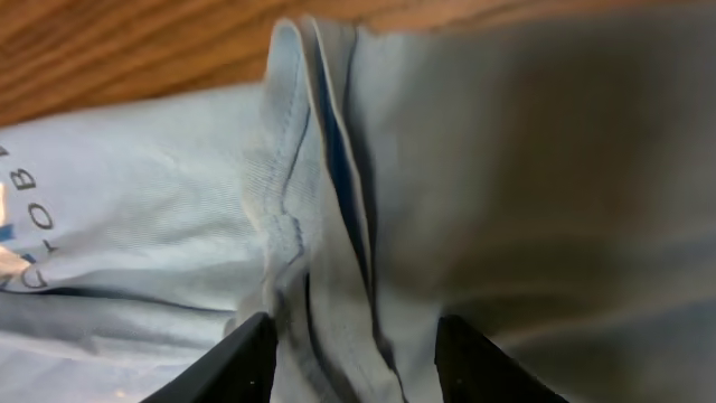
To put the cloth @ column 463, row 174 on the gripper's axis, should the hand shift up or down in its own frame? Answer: up
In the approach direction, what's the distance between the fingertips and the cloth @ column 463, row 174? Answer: around 2.6 centimeters
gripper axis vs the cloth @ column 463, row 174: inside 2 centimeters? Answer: no
